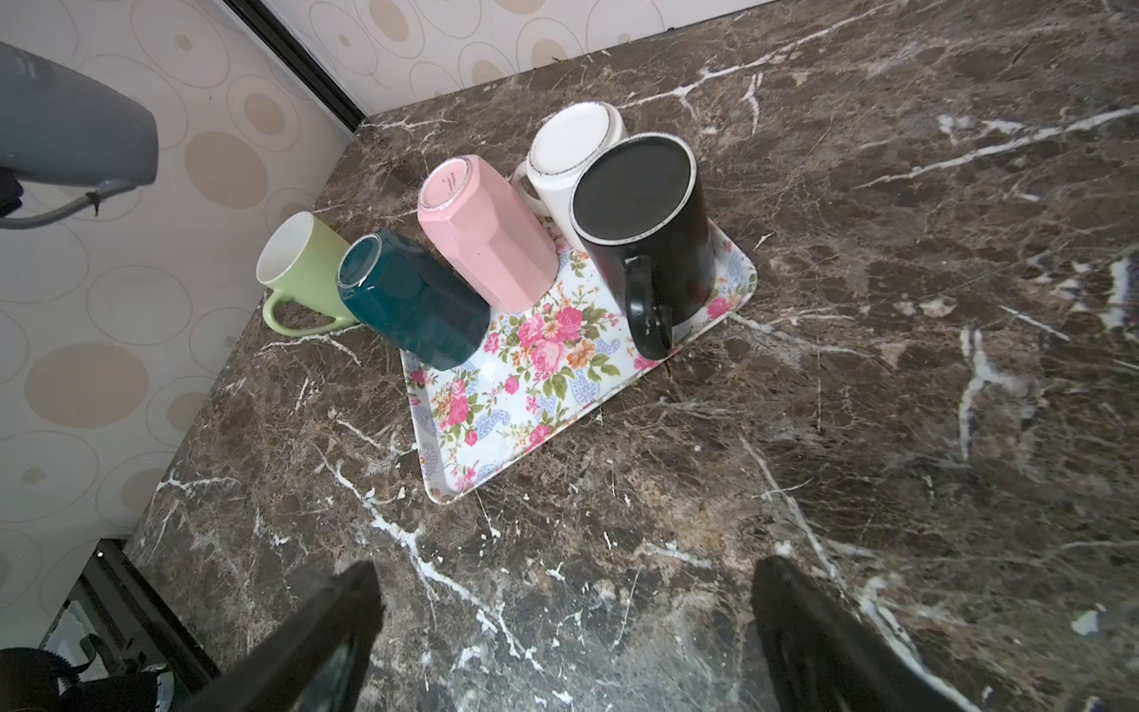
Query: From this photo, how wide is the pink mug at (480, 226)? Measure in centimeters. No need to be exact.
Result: Around 7 centimeters.
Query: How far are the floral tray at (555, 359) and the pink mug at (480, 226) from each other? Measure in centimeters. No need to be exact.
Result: Around 11 centimeters.
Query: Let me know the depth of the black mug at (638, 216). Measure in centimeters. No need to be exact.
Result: Around 23 centimeters.
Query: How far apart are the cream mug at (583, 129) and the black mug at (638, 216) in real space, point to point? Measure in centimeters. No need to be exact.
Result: Around 12 centimeters.
